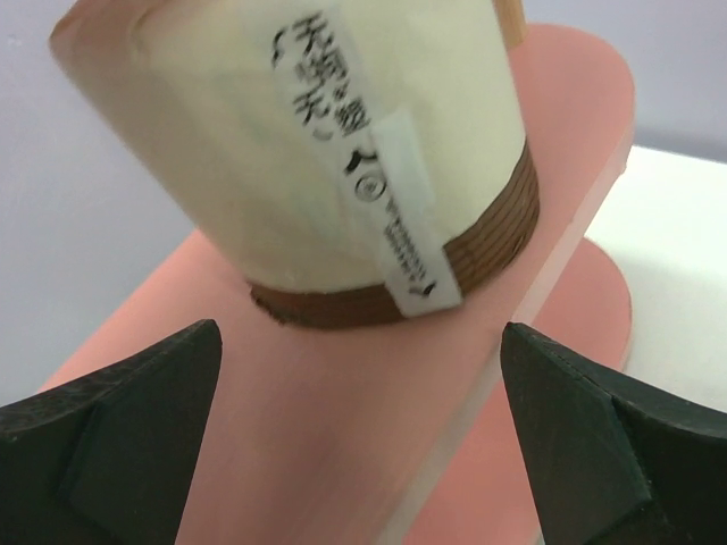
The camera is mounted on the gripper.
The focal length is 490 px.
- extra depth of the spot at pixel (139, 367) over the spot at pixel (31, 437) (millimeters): 38
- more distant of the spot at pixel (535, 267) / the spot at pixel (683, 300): spot at pixel (683, 300)
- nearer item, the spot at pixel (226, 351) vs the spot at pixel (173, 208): spot at pixel (226, 351)
